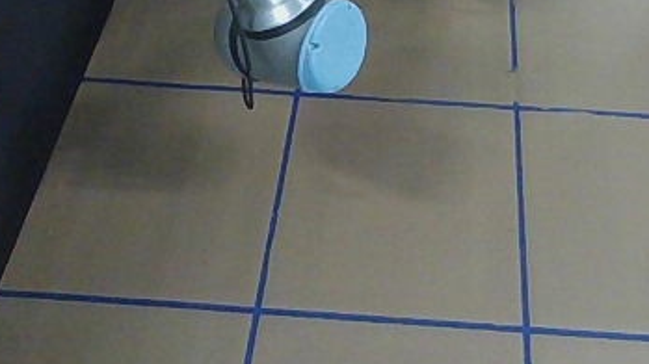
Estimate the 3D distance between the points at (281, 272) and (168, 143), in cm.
32.1
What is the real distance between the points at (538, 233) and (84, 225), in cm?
72.8
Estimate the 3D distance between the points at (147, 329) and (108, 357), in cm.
6.2
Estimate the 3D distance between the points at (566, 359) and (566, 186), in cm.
28.7
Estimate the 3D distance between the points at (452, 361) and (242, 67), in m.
0.51
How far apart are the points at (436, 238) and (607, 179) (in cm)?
31.2
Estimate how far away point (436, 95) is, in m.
1.26
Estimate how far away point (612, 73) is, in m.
1.29
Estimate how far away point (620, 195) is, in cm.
113.6
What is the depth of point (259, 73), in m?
0.87
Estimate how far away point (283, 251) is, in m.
1.08
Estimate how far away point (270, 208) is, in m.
1.12
